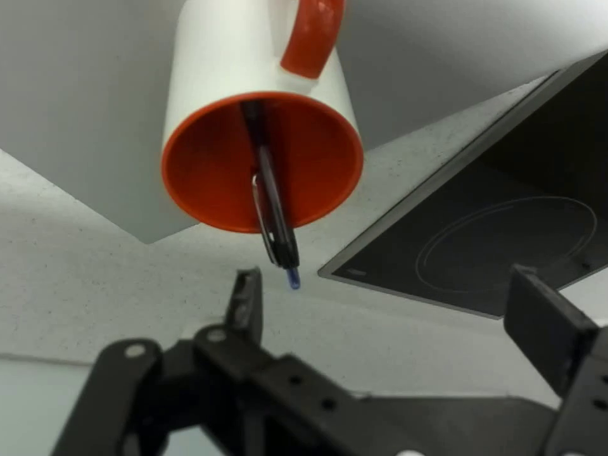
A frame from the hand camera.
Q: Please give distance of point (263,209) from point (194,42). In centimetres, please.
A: 7.7 centimetres
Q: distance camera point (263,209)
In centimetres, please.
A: 21.4 centimetres
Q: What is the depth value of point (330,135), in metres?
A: 0.201 metres
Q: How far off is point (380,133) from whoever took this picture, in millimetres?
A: 313 millimetres
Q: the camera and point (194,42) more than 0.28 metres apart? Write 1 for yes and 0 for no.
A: 0
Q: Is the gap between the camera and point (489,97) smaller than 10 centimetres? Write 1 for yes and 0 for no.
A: 0
